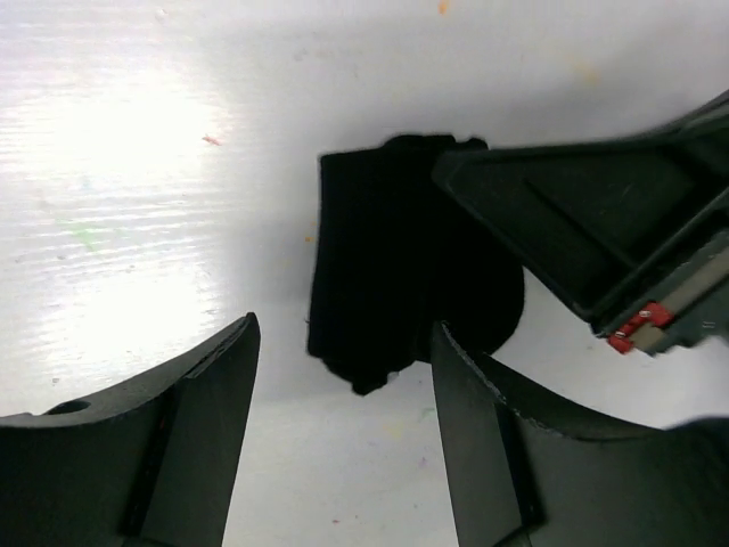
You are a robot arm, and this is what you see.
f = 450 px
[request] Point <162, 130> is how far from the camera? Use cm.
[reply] Roughly 17.3 cm.
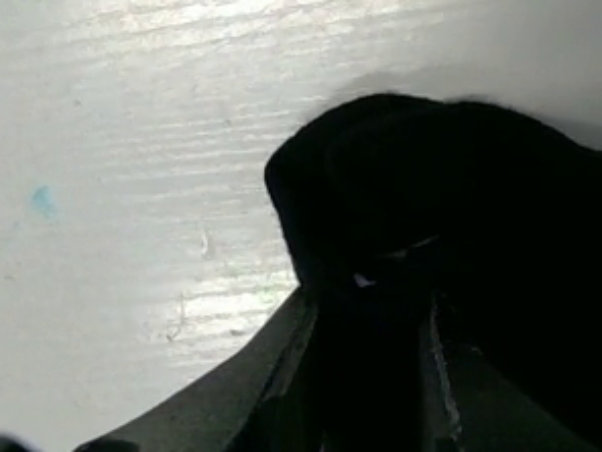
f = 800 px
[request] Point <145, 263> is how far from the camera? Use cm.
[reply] Roughly 18.7 cm.
